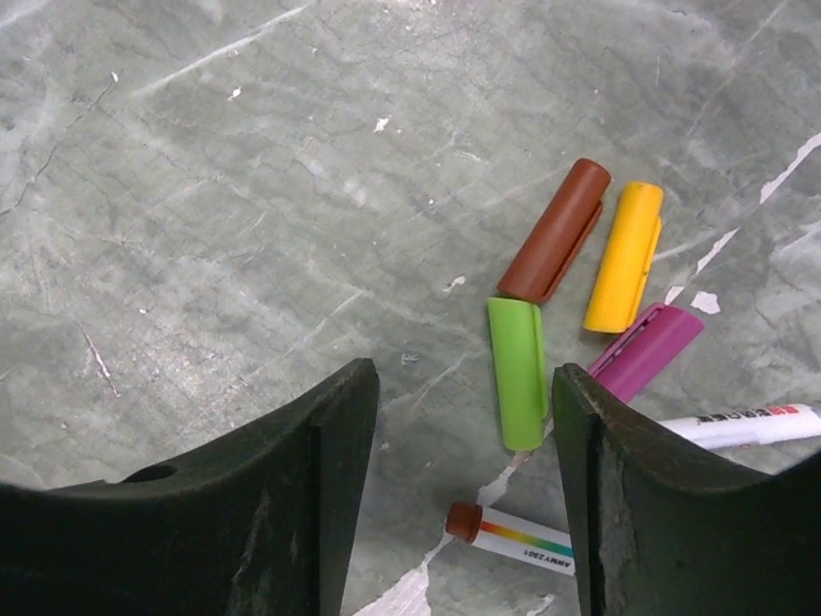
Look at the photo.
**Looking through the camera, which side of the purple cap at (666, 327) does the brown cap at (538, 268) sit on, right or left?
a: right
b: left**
b

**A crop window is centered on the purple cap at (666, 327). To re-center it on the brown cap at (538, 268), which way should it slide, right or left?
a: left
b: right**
a

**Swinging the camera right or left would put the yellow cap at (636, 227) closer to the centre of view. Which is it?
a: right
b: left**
a

